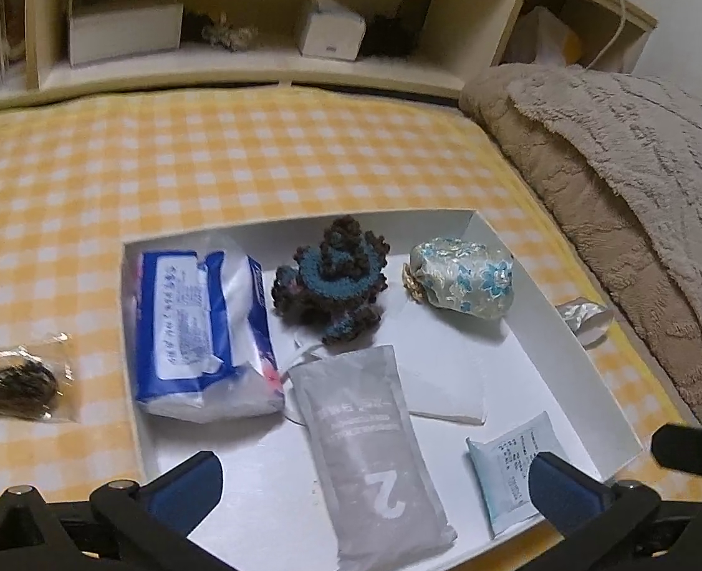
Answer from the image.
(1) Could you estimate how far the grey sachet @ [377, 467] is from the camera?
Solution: Approximately 26.1 cm.
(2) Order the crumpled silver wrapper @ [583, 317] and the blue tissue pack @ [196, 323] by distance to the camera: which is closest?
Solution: The blue tissue pack.
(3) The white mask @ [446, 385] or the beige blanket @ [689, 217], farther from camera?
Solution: The beige blanket.
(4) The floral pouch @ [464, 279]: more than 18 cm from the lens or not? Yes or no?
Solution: Yes.
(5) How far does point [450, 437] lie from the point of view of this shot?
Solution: Approximately 31.1 cm.
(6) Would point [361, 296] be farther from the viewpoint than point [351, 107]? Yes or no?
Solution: No.
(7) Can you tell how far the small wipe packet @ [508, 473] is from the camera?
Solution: Approximately 28.4 cm.
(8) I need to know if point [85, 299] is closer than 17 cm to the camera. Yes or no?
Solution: No.
